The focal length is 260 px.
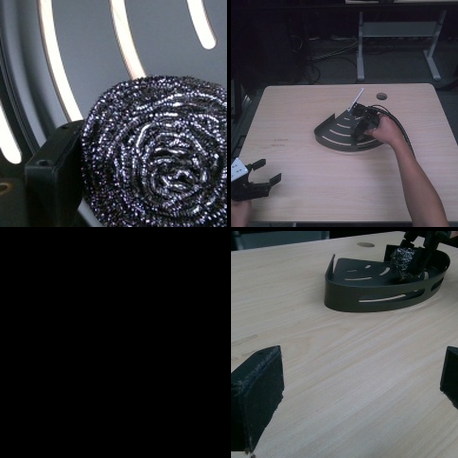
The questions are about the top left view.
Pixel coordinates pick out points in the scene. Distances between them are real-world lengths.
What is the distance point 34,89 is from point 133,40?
6.0 cm

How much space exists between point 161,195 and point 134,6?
0.108 meters

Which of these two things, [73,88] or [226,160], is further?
[73,88]

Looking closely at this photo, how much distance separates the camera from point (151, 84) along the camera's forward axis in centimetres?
7.0

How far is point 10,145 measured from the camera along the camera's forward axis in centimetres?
14.9

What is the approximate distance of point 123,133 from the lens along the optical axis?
0.067 m

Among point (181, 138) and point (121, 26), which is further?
point (121, 26)

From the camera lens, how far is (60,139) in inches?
3.26

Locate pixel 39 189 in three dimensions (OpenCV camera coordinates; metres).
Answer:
(-0.019, 0.020, 0.067)

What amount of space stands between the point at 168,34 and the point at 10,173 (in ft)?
0.329

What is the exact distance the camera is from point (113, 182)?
68 mm

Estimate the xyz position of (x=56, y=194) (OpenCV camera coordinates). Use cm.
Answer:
(-1.4, 2.1, 6.7)

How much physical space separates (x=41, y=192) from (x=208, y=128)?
0.045 metres

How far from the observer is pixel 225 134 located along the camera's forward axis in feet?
0.205

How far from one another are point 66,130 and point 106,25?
0.075 meters

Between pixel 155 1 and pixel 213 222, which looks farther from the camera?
pixel 155 1

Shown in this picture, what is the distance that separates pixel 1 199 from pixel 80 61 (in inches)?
3.70

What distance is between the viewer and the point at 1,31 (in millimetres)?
148

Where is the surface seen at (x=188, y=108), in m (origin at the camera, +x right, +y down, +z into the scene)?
(0.019, -0.001, 0.064)

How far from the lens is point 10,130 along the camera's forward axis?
149 mm

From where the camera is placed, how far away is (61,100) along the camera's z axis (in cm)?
14.4
